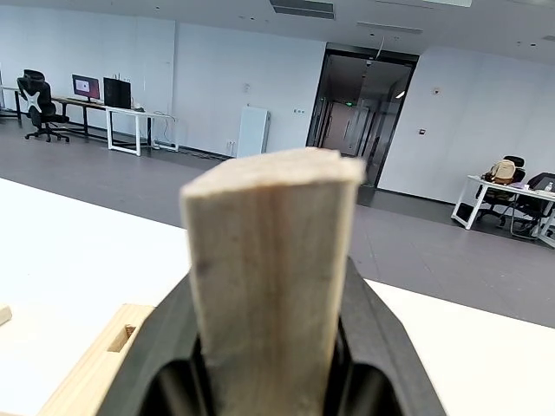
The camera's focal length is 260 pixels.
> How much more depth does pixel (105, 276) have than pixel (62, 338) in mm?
Just about 109mm.
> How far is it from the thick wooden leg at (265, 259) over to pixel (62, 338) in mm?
About 338mm.
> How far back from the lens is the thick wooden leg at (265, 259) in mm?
It's 51mm away.
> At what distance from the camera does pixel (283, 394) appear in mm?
Roughly 62mm.
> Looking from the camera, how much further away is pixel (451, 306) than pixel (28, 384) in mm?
Just about 235mm.
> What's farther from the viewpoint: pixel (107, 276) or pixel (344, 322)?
Pixel (107, 276) is the more distant one.
